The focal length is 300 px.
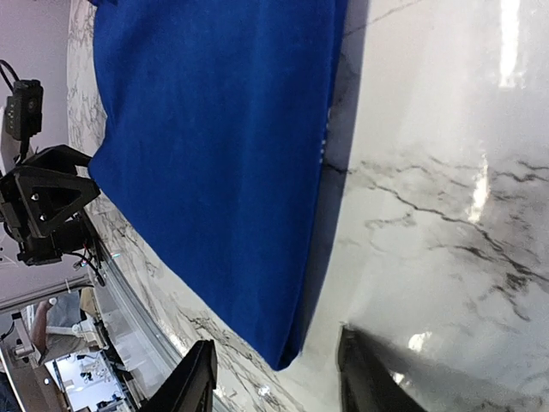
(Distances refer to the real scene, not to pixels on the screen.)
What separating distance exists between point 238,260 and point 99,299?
29.85 inches

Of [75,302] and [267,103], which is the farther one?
[75,302]

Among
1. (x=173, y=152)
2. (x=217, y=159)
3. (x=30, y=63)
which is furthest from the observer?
(x=30, y=63)

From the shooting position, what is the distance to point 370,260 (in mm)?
85

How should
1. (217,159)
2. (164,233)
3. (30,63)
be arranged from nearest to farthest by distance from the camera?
(217,159) < (164,233) < (30,63)

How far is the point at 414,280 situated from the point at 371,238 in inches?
0.71

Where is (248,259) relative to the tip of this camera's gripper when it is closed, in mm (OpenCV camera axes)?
(-9, -30, 21)

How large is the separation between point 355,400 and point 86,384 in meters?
4.25

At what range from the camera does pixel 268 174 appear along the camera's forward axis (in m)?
0.10

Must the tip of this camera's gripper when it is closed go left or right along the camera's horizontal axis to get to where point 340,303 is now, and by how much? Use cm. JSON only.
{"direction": "right", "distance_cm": 2.4}

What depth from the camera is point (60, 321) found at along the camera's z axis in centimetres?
114.3

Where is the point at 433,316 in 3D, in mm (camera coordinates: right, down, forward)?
(48, 32, 72)

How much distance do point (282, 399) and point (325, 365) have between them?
0.05 metres

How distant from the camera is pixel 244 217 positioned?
11.2cm

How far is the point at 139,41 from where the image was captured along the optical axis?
144mm

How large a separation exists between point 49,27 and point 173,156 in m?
0.67

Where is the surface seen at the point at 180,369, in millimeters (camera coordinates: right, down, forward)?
(-24, 46, 71)

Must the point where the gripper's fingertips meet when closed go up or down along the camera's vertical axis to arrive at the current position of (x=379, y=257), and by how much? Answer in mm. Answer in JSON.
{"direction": "up", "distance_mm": 36}

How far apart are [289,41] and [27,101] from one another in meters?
0.26

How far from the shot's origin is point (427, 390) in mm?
75

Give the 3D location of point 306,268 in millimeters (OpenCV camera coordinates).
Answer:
(14, 23, 103)

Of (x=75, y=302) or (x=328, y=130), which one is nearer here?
(x=328, y=130)

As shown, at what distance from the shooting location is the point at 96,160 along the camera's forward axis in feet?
0.80

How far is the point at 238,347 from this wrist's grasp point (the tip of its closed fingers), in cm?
7.3

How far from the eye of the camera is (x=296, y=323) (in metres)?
0.11

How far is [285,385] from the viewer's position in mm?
132
